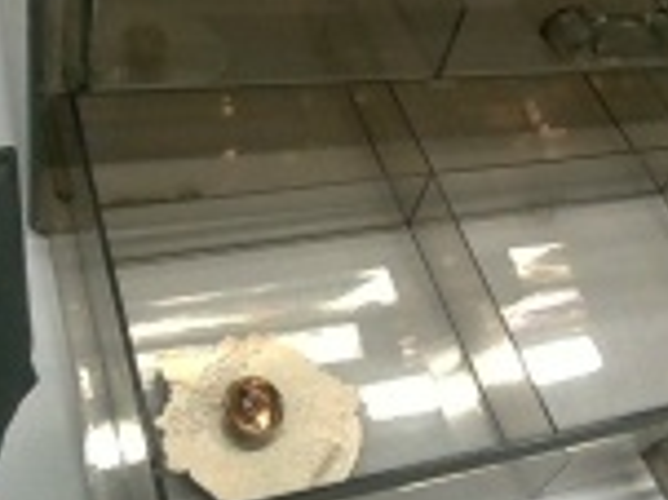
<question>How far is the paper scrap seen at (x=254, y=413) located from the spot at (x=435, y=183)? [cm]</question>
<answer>Roughly 8 cm.</answer>
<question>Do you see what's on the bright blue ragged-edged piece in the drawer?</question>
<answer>The ragged piece is cream, not blue.</answer>
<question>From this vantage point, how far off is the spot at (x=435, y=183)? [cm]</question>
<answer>Roughly 23 cm.</answer>
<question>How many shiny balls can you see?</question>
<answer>Just one</answer>
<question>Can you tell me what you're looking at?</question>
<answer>I see an open, see-through smoky plastic drawer with dividers, and in its front left a shiny copper-coloured ball resting on a ragged cream-coloured piece.</answer>
